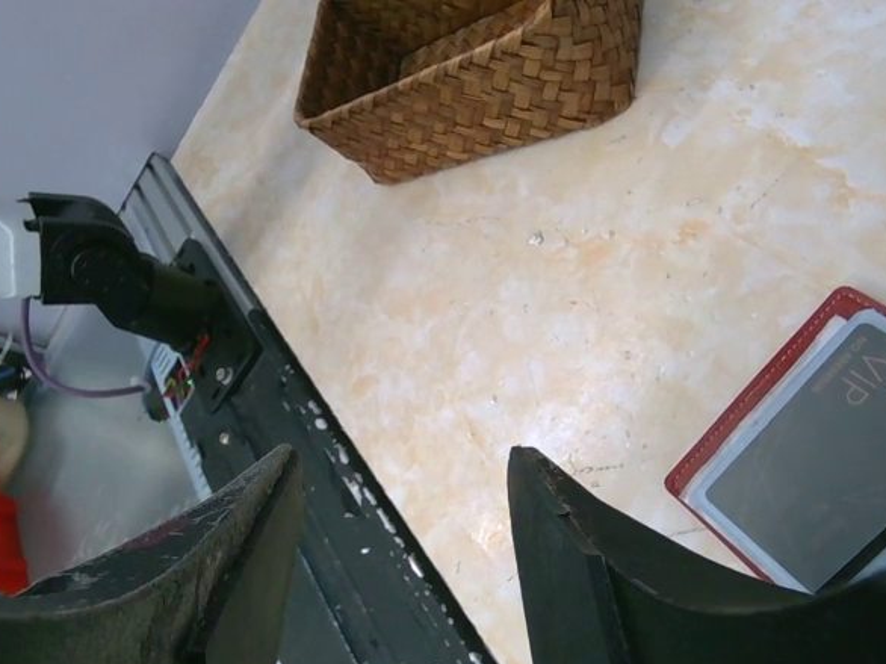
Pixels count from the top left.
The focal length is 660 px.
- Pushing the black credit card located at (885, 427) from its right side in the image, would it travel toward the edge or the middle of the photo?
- The middle
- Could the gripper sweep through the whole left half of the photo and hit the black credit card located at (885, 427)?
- No
